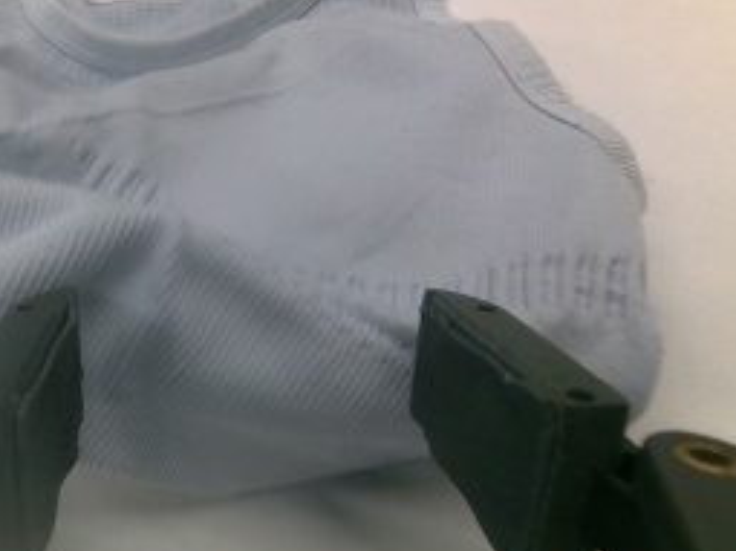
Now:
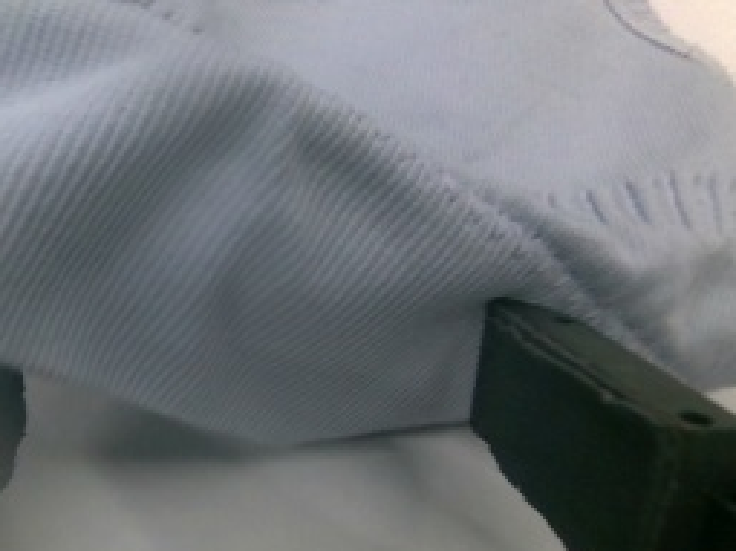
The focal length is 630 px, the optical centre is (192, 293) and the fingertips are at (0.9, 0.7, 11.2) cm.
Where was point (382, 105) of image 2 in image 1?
[287, 213]
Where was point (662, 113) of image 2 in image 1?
[541, 190]
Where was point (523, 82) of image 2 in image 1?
[421, 173]
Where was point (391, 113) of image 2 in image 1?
[292, 222]
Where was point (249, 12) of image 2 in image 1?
[193, 134]
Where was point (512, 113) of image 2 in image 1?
[406, 206]
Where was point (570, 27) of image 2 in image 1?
[471, 112]
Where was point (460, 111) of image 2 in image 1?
[356, 210]
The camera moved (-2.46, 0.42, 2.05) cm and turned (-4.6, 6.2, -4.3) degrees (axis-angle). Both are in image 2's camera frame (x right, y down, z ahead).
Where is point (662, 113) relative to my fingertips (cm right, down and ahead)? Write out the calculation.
In image 1: (541, 190)
Lens distortion: small
Without the rotation = (541, 190) rotated by (4.6, -6.2, 4.3) degrees = (469, 167)
Shift in x = 469 − 662 = -193 px
Pixels from centre = 469 − 192 = 277 px
Depth = (focal length × move right − pixels from centre × move ahead) / shift = (630 × (-2.46) − 277 × 2.05) / (-193) = (-1549.8 − 567.85) / (-193) = -2117.65 / (-193) = 11.0 cm
Right of the camera = (x − centre x) × depth / focal length = (662 − 192) × 11.0 / 630 = 8.2 cm
Down from the camera = (y − centre y) × depth / focal length = (113 − 293) × 11.0 / 630 = -3.1 cm
From the fingertips = (right, down, depth) − fingertips = (8.2, -3.1, 11.0) − (0.9, 0.7, 11.2) = (7.3, -3.8, -0.2) cm
Would closing now pinch that exact spot? no
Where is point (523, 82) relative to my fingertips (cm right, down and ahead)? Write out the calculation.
In image 1: (421, 173)
Lens distortion: small
Without the rotation = (421, 173) rotated by (4.6, -6.2, 4.3) degrees = (360, 139)
Shift in x = 360 − 523 = -163 px
Pixels from centre = 360 − 192 = 168 px
Depth = (focal length × move right − pixels from centre × move ahead) / shift = (630 × (-2.46) − 168 × 2.05) / (-163) = (-1549.8 − 344.4) / (-163) = -1894.2 / (-163) = 11.6 cm
Right of the camera = (x − centre x) × depth / focal length = (523 − 192) × 11.6 / 630 = 6.1 cm
Down from the camera = (y − centre y) × depth / focal length = (82 − 293) × 11.6 / 630 = -3.9 cm
From the fingertips = (right, down, depth) − fingertips = (6.1, -3.9, 11.6) − (0.9, 0.7, 11.2) = (5.2, -4.6, 0.4) cm
Would closing now pinch that exact spot? no
